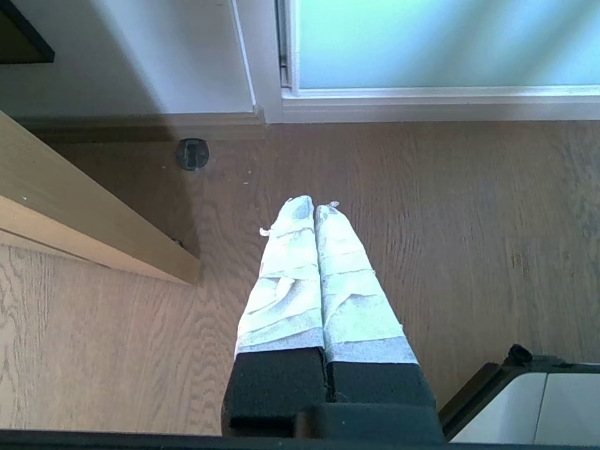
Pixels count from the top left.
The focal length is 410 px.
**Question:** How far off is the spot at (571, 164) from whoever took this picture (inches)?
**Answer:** 30.1in, roughly.

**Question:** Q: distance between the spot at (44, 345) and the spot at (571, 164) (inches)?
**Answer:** Looks like 38.7in.

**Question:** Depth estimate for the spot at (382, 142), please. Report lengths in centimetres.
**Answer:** 77.0cm.

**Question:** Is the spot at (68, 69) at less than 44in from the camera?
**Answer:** yep

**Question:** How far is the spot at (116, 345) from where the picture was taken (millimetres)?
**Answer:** It's about 662mm away.

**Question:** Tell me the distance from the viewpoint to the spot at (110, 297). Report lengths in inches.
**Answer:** Somewhere near 26.9in.

